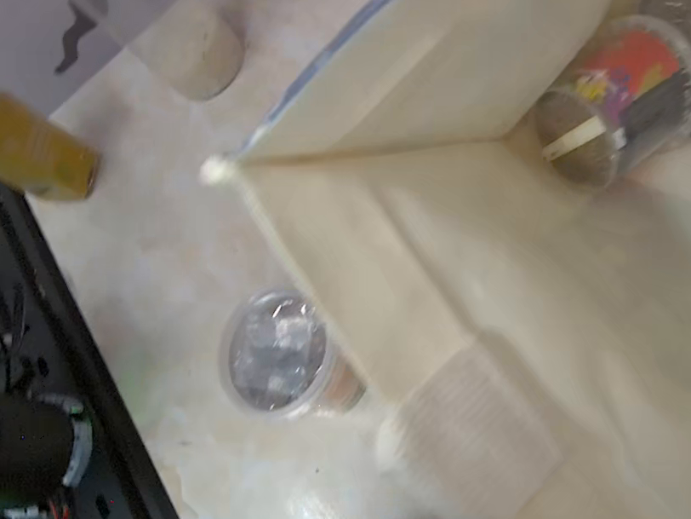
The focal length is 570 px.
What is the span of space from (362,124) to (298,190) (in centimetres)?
2.8

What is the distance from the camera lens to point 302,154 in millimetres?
168

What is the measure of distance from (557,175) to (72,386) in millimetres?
348

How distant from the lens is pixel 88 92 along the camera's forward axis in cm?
56.0

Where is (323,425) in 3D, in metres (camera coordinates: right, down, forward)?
(-0.009, 0.094, 0.356)

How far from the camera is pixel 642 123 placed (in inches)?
10.07

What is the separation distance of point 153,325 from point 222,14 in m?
0.256

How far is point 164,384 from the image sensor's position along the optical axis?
41.5 cm

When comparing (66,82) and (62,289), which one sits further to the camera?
(66,82)

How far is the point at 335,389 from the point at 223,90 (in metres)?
0.281

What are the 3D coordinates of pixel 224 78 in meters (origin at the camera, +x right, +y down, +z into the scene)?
(-0.088, -0.132, 0.490)

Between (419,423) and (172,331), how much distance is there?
309 mm

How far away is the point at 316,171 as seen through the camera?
170 mm

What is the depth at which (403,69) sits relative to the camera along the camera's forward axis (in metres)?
0.167

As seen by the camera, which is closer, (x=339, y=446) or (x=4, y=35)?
(x=339, y=446)

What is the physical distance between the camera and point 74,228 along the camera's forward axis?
1.655 ft

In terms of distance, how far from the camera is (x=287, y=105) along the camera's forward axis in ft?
0.508

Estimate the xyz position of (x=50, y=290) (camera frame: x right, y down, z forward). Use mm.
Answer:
(-210, 23, 486)

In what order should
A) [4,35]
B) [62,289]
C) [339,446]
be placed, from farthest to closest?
[4,35], [62,289], [339,446]

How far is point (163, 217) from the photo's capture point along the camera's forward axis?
470 millimetres

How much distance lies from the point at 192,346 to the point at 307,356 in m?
0.135

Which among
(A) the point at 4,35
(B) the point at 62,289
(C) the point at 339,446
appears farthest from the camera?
(A) the point at 4,35
